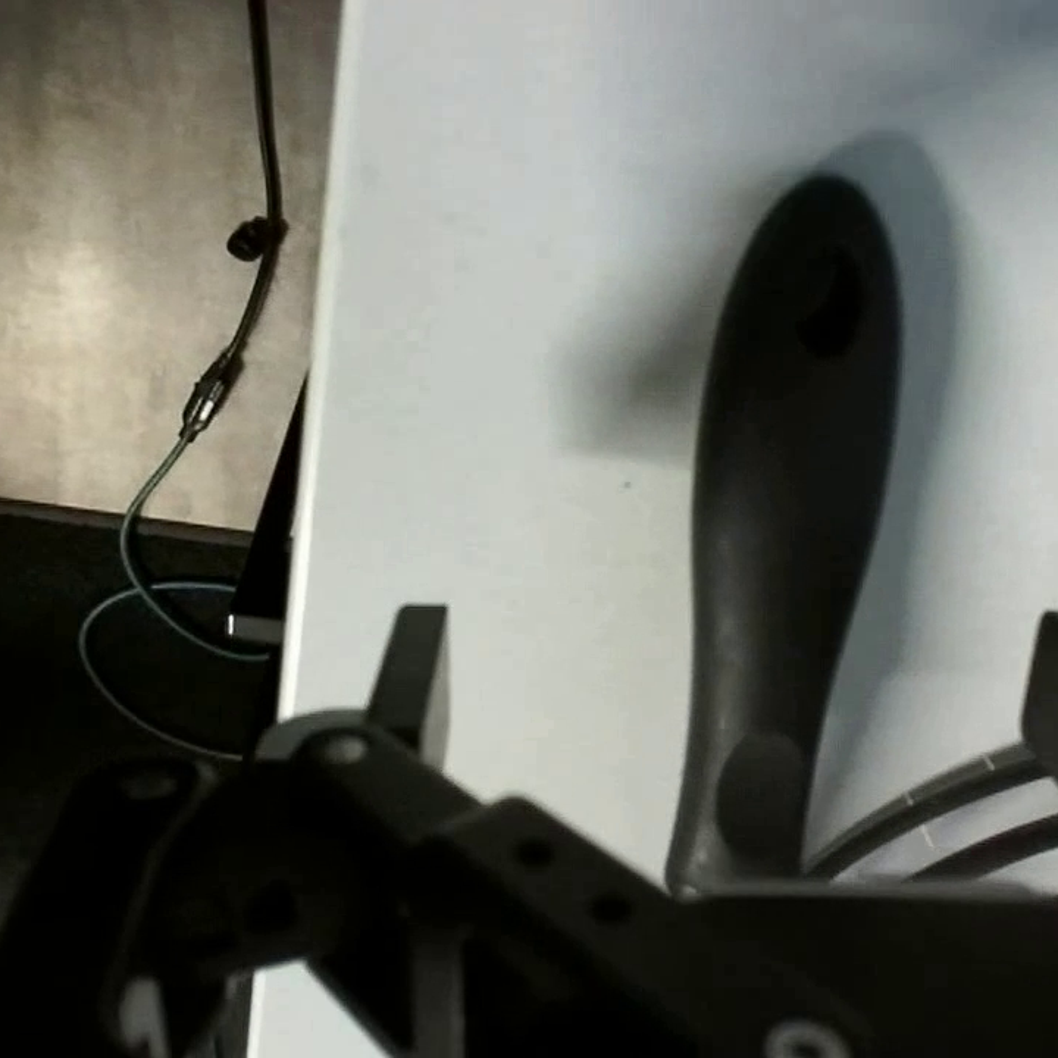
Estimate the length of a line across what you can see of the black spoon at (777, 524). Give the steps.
Real size ~ 2.8 cm
Endpoints: (693, 513), (875, 538)
Apparent size = sqrt((875 - 693)**2 + (538 - 513)**2) = 184 px
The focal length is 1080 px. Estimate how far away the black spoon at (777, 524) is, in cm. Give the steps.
Distance = focal length * real size / apparent size = 1080 * 2.8 / 184 = 16.4 cm
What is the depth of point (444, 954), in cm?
9.5
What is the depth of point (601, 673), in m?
0.200
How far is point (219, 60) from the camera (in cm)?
92.2
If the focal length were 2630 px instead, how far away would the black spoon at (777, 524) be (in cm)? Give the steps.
Distance = focal length * real size / apparent size = 2630 * 2.8 / 184 = 40.0 cm
